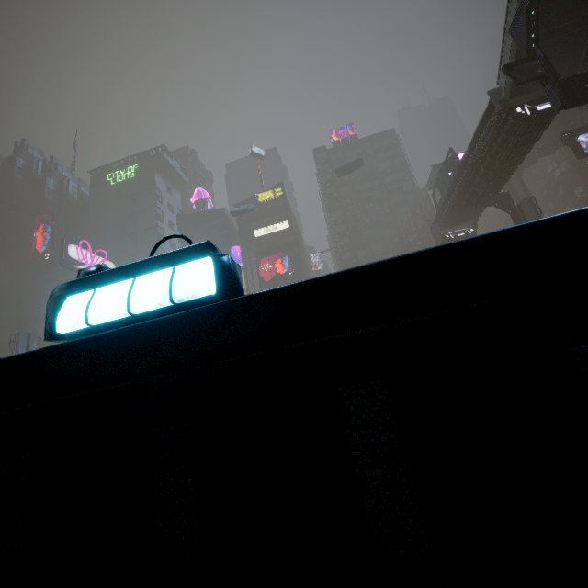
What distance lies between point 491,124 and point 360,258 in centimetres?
3535

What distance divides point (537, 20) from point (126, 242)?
82.0 m

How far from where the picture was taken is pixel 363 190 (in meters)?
60.6

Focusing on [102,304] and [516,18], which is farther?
[516,18]

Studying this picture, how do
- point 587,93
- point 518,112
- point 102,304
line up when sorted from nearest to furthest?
point 102,304
point 587,93
point 518,112

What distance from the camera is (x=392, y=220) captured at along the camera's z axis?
57.5 meters

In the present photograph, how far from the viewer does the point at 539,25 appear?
17.7m

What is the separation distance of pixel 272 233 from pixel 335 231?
1332cm

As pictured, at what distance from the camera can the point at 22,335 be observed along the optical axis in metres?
37.7

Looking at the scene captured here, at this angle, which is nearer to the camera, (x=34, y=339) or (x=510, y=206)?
(x=510, y=206)

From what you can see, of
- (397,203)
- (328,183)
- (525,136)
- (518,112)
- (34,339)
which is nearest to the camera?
(518,112)

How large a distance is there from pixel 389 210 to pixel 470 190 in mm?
30103

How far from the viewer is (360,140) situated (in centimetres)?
6400

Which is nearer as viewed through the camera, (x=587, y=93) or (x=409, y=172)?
(x=587, y=93)

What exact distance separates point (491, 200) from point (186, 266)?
3613 centimetres

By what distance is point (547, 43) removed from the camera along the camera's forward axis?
18.2 m

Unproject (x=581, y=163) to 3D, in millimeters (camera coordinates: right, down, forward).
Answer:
(54260, -24569, 55562)

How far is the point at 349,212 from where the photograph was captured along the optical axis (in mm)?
60000

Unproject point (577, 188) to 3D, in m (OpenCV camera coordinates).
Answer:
(54.26, -20.14, 56.28)

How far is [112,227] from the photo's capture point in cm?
7794

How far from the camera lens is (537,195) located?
6700 centimetres

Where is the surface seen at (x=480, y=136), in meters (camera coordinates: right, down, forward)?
(15.01, -12.71, 23.72)

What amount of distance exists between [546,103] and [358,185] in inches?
1718
